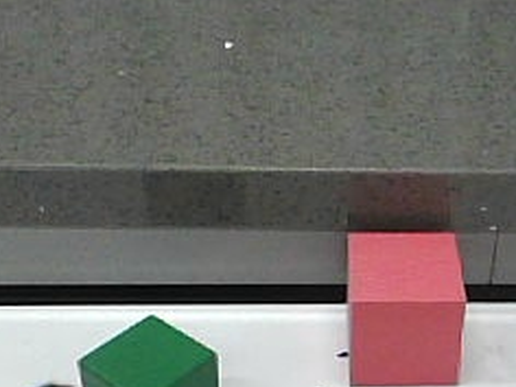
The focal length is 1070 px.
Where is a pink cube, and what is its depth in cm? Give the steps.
Position in the image: (403, 274)
Edges: (406, 232), (406, 383)
Size in pixels = 383 - 232 = 151 px
Real size ≈ 8.1 cm
Depth = focal length × real size / size in pixels = 1070 × 8.1 / 151 = 57.4 cm
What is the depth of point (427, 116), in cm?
62.7
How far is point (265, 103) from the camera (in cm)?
63.4
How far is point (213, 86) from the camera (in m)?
0.650
